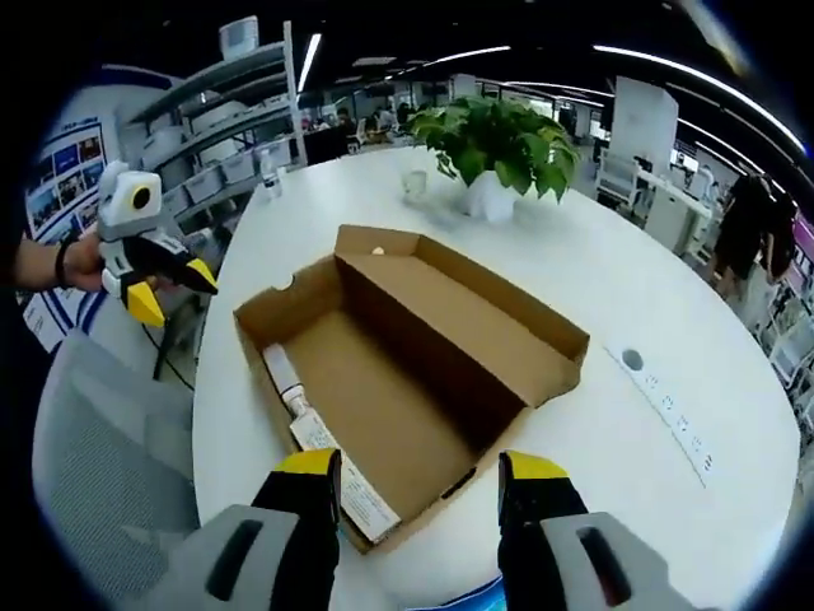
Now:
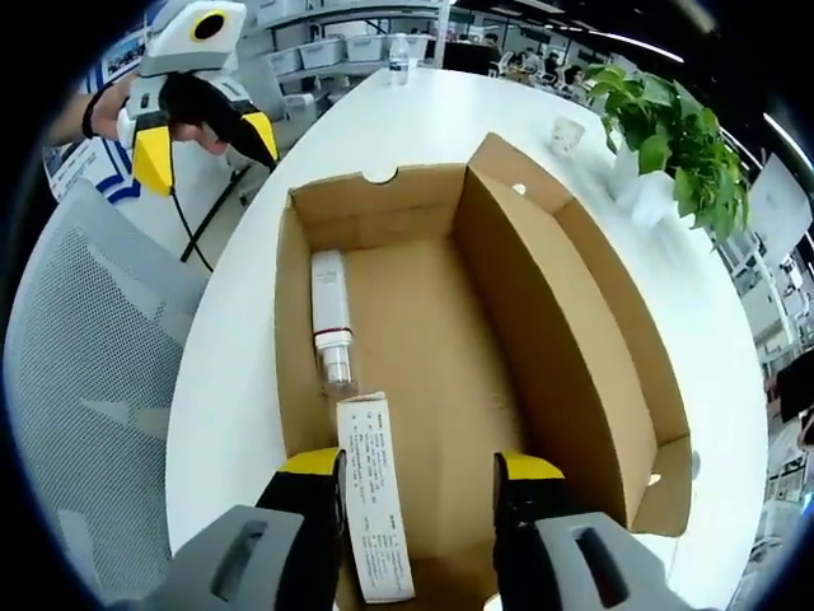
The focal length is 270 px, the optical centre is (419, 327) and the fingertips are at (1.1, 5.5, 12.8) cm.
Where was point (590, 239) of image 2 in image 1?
[447, 258]
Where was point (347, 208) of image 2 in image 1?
[272, 312]
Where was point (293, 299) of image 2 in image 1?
[264, 381]
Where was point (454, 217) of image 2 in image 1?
[342, 289]
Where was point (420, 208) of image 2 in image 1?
[317, 294]
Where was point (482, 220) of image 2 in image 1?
[357, 285]
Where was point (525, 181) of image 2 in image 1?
[380, 244]
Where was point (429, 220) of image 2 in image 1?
[326, 300]
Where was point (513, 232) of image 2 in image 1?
[379, 289]
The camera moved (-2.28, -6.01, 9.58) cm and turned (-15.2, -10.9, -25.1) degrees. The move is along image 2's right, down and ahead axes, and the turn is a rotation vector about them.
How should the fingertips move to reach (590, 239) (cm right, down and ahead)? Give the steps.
Match in image 1: (447, 258)
Lens distortion: too large to triangulate
Estimated depth ~ 24.4 cm
Right of the camera ~ 19.0 cm
Down from the camera ~ -9.7 cm
Offset = (right, down, depth) - fingertips = (19.0, -9.7, 24.4) - (1.1, 5.5, 12.8) = (17.9, -15.2, 11.6) cm
Is that point where the fingertips would close? no
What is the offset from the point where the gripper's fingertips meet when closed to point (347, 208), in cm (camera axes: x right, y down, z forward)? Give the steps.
Match in image 1: (272, 312)
Lens distortion: noticeable, but triangulation still works here
Corrected for the turn = (272, 312) rotated by (15.2, 10.9, 25.1) degrees = (358, 192)
Parallax in y = 192 - 208 = -16 px
Pixels from centre = 192 - 327 = -135 px
Depth = (focal length * move down - pixels from centre * move ahead) / parallax = (270 * (-6.01) - (-135) * 9.58) / (-16) = (-1622.7 - (-1293.3)) / (-16) = -329.4 / (-16) = 20.6 cm
Right of the camera ~ -6.0 cm
Down from the camera ~ -10.1 cm
Offset = (right, down, depth) - fingertips = (-6.0, -10.1, 20.6) - (1.1, 5.5, 12.8) = (-7.1, -15.6, 7.8) cm
Is that point where the fingertips would close? no
